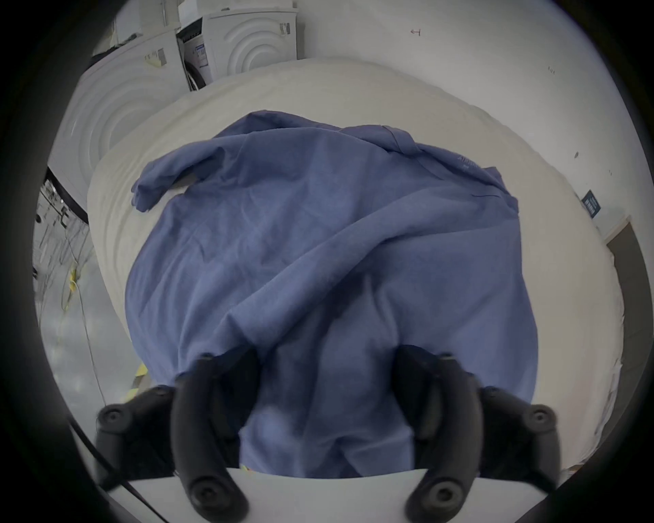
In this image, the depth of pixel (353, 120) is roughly 269 mm.
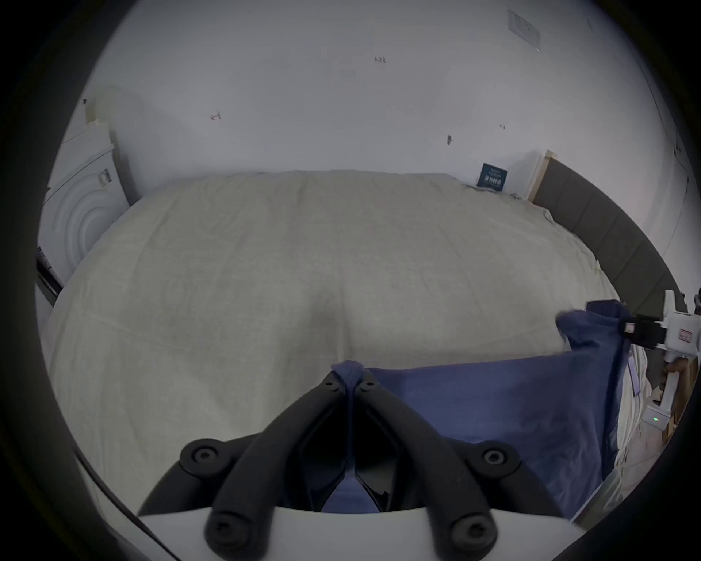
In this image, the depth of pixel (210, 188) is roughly 578 mm.
